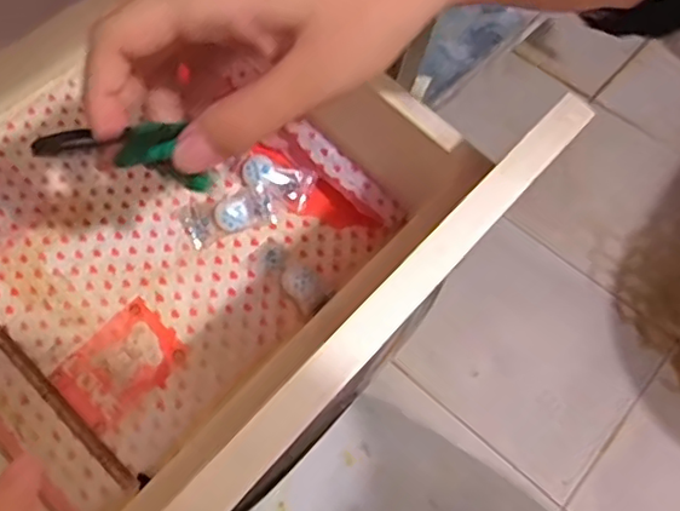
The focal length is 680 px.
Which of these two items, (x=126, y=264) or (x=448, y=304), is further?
(x=448, y=304)

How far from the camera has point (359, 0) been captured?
0.721 feet

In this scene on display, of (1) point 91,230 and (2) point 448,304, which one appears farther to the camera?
(2) point 448,304

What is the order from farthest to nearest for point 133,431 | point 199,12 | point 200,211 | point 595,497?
point 595,497 > point 200,211 > point 133,431 > point 199,12

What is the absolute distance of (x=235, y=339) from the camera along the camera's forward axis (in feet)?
1.167

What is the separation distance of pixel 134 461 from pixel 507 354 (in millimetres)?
699

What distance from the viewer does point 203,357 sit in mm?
348

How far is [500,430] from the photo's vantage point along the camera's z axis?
0.900m

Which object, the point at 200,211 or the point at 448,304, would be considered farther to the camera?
the point at 448,304

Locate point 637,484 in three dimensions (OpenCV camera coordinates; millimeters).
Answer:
(340, 266, 888)

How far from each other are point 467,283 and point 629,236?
0.777 feet

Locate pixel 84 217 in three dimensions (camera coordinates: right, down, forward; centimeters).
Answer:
(-14.1, -2.1, 35.8)

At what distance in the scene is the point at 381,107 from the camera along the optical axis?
0.349m

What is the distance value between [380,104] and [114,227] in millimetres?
156

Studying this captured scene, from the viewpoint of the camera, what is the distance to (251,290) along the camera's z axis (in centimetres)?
36.6

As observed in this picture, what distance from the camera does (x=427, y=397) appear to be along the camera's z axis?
901 mm

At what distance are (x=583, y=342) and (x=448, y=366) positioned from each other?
0.610 ft

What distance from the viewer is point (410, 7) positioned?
0.226 meters

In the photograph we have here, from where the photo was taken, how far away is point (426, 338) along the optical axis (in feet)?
3.064

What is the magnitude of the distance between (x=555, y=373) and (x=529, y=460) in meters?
0.122

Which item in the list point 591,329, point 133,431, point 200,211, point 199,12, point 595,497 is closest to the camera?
point 199,12

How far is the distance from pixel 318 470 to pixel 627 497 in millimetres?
557

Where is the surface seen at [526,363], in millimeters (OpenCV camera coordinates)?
(234, 137, 944)
